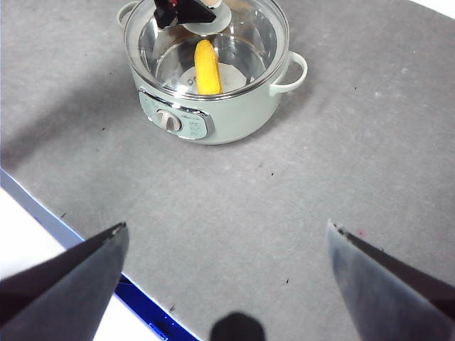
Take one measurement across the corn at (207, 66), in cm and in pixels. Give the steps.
Physical span ≈ 3.8 cm
Opposite edges: (195, 68), (218, 66)
Span in pixels = √((218 − 195)² + (68 − 66)²) = 23 px
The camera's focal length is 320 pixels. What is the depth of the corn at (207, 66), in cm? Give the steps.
Distance from the camera = focal length × physical span ÷ span in pixels = 320 × 3.8 ÷ 23 = 52.9 cm
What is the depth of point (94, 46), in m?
0.637
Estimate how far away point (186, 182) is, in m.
0.515
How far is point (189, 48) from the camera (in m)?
0.564
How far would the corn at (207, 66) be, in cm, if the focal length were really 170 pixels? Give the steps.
Distance from the camera = focal length × physical span ÷ span in pixels = 170 × 3.8 ÷ 23 = 28.1 cm
